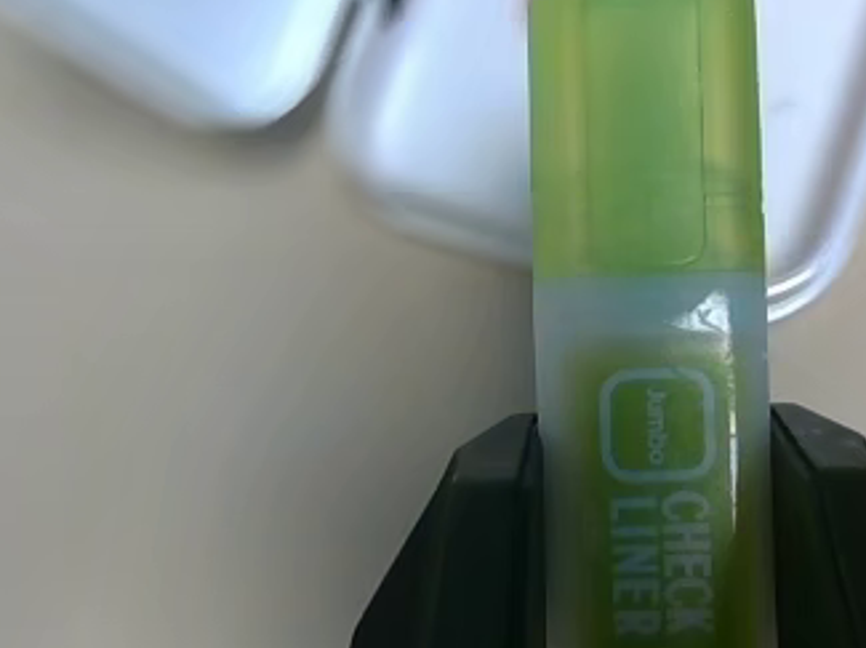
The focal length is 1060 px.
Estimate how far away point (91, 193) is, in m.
0.19
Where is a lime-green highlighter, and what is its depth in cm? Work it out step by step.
Position in the image: (643, 60)
Edges: (540, 423), (766, 416)
Span in the image = √((766 - 540)² + (423 - 416)²) = 226 px
Physical span ≈ 2.3 cm
Distance from the camera = focal length × physical span / span in the image = 1060 × 2.3 / 226 = 10.8 cm
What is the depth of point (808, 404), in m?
0.17
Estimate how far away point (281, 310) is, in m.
0.18
